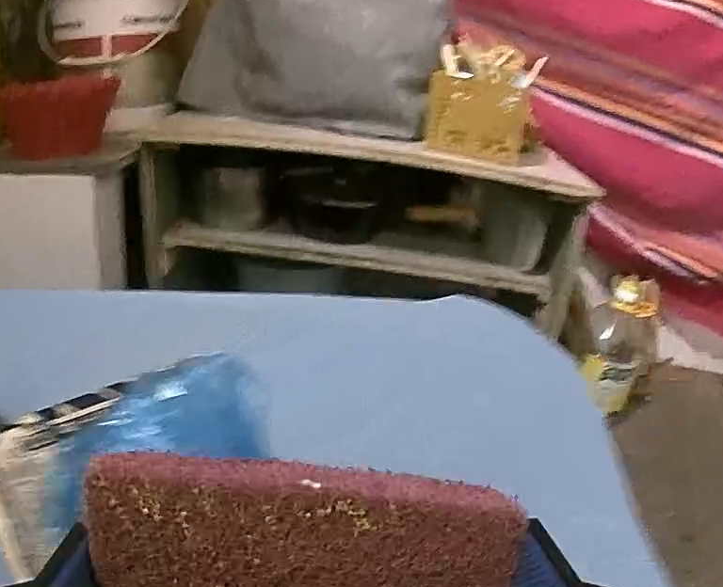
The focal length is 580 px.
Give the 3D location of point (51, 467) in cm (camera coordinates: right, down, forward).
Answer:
(-13.1, 7.1, 21.4)

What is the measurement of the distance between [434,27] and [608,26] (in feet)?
1.66

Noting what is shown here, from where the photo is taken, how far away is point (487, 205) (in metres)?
1.04

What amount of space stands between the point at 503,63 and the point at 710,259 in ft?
2.74

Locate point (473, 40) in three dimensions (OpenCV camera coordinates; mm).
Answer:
(250, -550, 1162)

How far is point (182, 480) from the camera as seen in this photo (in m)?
0.09

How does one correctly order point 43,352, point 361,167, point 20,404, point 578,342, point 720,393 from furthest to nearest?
point 720,393 → point 578,342 → point 361,167 → point 43,352 → point 20,404

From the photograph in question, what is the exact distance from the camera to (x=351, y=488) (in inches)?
3.70

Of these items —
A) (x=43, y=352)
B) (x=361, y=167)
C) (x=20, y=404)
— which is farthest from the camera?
(x=361, y=167)

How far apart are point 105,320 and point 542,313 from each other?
0.77m

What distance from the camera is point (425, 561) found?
97 millimetres

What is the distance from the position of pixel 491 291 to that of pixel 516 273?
6.1 cm

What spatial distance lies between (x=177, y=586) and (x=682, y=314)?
62.94 inches

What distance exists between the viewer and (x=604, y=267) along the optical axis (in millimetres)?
1351

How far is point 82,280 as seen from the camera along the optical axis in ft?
2.95

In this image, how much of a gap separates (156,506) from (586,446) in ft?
1.11

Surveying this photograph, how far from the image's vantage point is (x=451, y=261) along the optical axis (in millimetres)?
1020

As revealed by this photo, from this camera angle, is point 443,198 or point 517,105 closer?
point 517,105

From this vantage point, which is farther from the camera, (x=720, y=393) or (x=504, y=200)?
(x=720, y=393)

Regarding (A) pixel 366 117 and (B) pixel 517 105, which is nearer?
(B) pixel 517 105

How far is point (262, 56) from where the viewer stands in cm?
97.3

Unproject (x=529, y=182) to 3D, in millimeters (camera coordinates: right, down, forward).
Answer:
(263, -179, 878)

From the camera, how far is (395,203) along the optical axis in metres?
1.04
